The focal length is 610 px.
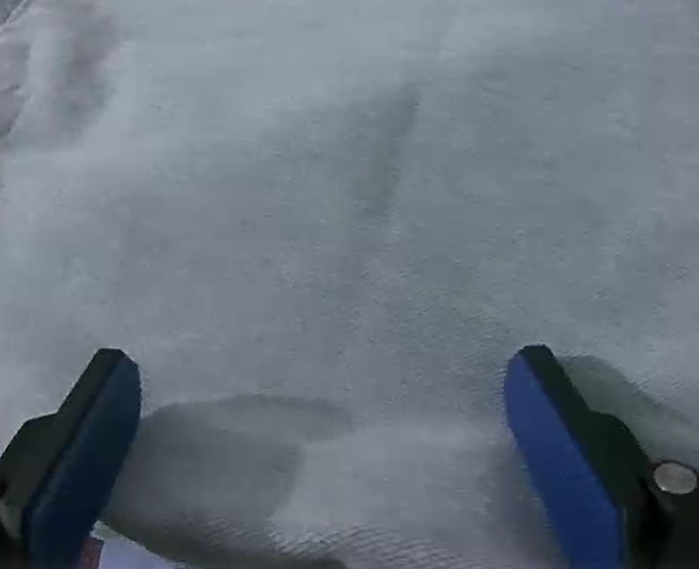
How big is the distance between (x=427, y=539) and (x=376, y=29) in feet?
0.46

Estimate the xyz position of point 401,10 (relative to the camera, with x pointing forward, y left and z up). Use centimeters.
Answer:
(17.2, -1.6, 8.2)

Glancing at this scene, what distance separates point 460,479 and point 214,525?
4.7cm

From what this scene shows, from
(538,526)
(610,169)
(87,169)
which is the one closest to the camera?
(538,526)

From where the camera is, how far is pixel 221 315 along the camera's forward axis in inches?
5.32

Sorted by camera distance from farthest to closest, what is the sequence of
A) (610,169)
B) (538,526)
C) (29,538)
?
(610,169)
(538,526)
(29,538)

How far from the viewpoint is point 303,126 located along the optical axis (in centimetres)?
15.3

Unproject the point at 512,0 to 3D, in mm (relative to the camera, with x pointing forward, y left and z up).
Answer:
(162, -49, 82)

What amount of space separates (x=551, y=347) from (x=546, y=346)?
0.01 metres

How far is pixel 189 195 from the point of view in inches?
5.89

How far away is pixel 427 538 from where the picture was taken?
10.1cm

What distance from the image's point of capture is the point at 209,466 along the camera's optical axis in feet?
0.39

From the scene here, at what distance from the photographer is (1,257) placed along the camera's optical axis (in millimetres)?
153

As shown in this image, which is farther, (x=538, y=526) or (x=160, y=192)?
(x=160, y=192)

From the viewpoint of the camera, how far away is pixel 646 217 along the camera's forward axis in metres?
0.12

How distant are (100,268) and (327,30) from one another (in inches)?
3.83

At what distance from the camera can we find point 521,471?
10.6 centimetres

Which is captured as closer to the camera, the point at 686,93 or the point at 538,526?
the point at 538,526

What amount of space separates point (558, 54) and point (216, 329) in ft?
0.36

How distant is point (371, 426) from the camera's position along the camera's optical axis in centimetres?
11.8

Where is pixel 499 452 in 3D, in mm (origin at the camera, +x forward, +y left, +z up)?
(109, -28, -32)

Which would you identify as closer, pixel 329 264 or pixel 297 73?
pixel 329 264

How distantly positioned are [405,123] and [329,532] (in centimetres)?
9.7
